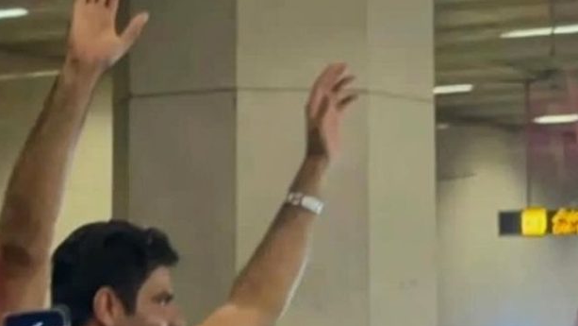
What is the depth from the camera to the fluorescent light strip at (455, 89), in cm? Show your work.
Edges: (432, 90), (473, 88)
Actual size across the view ≈ 37.6 cm
Apparent size = √((473 - 432)² + (90 - 88)²) = 41 px
Focal length ≈ 1660 px
Depth = focal length · actual size / apparent size = 1660 · 37.6 / 41 = 1522.3 cm
